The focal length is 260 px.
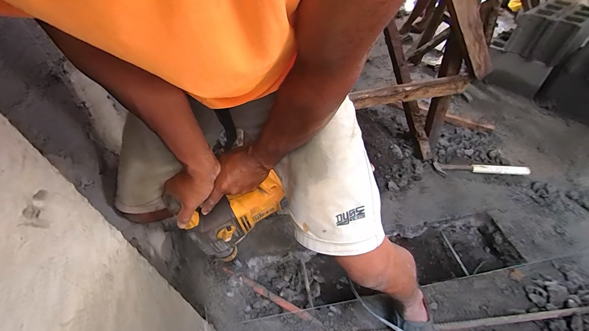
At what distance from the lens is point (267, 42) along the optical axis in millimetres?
218

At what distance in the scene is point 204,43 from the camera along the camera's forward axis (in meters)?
0.200

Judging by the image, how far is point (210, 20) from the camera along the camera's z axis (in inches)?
7.18

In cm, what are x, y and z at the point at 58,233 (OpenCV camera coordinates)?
(-21.0, 6.0, 23.3)

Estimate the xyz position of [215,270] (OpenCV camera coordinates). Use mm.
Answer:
(-255, 339, 851)

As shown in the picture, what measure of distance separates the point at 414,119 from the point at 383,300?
742 millimetres

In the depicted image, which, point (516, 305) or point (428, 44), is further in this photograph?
point (428, 44)

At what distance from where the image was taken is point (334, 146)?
0.383 meters

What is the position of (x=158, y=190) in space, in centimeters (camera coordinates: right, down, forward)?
(-28.3, 5.2, 54.7)

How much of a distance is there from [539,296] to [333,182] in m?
0.796

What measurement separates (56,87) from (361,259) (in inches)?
23.99

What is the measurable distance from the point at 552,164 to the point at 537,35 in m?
0.704

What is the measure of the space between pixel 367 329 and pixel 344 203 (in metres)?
0.517

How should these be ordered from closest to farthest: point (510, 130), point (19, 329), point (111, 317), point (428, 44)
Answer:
1. point (19, 329)
2. point (111, 317)
3. point (510, 130)
4. point (428, 44)

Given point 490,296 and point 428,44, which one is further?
point 428,44

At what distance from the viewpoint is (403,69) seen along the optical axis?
116.0 centimetres

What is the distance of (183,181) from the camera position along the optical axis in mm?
472

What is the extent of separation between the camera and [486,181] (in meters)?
1.024

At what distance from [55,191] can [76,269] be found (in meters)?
0.076

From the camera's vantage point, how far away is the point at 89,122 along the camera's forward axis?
55.2cm

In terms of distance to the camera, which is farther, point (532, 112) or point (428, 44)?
point (428, 44)

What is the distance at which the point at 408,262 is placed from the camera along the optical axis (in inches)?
19.24

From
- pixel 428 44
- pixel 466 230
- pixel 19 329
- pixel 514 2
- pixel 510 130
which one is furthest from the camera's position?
pixel 514 2
